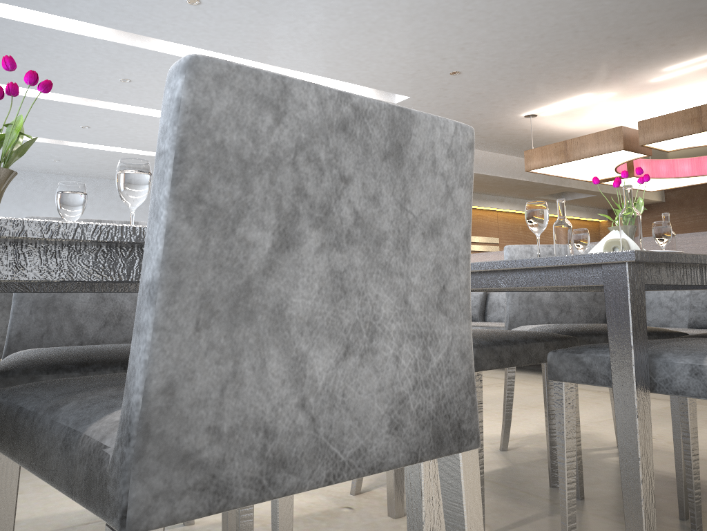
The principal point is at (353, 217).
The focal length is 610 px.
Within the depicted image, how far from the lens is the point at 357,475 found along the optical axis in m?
0.60

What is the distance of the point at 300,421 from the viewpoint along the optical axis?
1.84 feet

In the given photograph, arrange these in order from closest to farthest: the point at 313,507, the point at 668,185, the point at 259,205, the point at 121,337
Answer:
1. the point at 259,205
2. the point at 121,337
3. the point at 313,507
4. the point at 668,185

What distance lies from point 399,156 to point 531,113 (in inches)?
245

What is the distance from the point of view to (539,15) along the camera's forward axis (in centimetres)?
424

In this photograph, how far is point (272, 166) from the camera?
1.80ft

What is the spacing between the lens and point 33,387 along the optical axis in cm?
74

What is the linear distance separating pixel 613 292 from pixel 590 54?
171 inches

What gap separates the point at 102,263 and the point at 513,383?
189cm

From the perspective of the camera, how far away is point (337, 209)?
0.60m

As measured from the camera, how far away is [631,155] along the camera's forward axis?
5891 millimetres

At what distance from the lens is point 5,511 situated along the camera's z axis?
2.52 ft

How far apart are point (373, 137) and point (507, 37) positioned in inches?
170

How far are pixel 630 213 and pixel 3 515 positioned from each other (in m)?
1.40

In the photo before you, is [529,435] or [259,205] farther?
[529,435]

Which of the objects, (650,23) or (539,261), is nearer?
(539,261)

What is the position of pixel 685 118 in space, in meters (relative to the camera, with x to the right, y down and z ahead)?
(2.80, -0.83, 5.14)

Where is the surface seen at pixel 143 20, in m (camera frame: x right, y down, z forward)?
(-1.46, -1.37, 4.25)

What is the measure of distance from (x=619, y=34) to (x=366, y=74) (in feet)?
6.65

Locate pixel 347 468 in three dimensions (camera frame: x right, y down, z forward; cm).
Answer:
(-1, 24, 59)

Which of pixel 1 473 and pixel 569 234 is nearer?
pixel 1 473

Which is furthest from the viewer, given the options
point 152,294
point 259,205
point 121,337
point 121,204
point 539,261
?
point 121,204

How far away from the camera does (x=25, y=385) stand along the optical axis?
769mm
